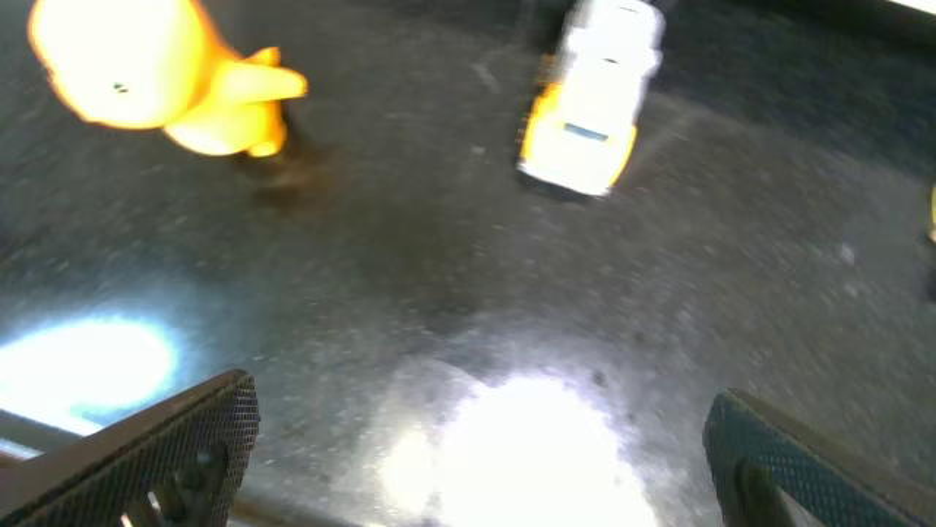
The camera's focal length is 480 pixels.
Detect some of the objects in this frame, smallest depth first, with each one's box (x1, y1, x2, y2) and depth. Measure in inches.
yellow toy figurine: [29, 0, 307, 157]; 7.8 in
white yellow toy car: [518, 0, 664, 196]; 10.7 in

